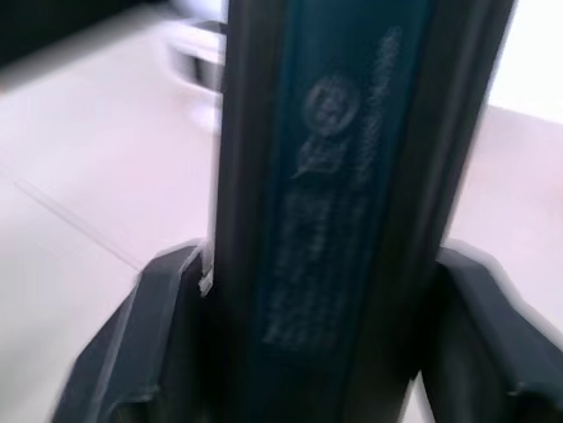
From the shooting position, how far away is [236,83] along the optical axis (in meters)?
0.06

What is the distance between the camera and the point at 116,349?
0.06 m

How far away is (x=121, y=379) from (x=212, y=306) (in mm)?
21

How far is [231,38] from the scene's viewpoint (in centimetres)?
6.3

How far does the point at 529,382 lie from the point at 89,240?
36.5 cm

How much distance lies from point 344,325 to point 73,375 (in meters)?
0.04

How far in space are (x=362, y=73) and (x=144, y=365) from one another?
0.04m

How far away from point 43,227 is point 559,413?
0.40 m

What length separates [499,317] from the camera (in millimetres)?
65

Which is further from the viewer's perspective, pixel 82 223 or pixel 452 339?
pixel 82 223

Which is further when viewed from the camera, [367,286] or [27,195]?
[27,195]

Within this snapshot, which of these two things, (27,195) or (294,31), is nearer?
(294,31)

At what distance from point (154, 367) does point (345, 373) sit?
0.03m

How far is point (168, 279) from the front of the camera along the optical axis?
0.07 meters

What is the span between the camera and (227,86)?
0.211 feet

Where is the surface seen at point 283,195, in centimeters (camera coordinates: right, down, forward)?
(0.0, -0.2, 6.1)

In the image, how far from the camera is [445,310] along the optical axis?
0.237ft

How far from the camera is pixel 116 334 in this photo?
0.208 ft

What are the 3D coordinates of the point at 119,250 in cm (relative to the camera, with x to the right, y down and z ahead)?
(-12.2, 2.9, 36.6)

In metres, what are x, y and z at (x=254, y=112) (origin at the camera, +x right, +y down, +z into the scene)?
(-0.003, -0.012, 0.061)

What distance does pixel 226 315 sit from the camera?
72mm
